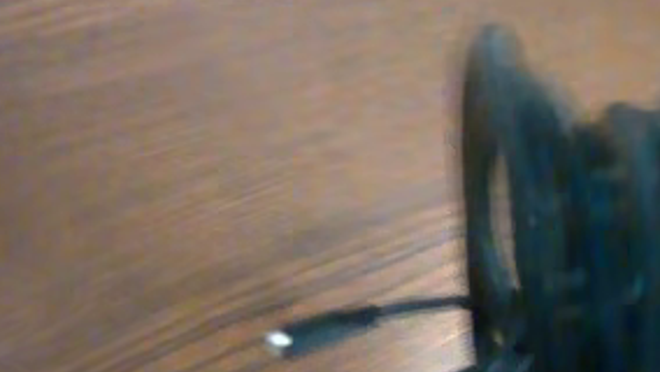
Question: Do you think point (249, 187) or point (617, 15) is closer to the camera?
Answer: Point (249, 187), it seems.

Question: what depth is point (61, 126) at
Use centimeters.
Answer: Roughly 32.7 centimetres from the viewpoint.

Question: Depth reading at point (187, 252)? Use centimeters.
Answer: Close to 32.4 centimetres.

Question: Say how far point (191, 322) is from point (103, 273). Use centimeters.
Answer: I get 3.8 centimetres.

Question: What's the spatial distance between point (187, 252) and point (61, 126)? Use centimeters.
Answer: Close to 7.0 centimetres.

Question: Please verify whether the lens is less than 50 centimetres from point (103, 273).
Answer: Yes

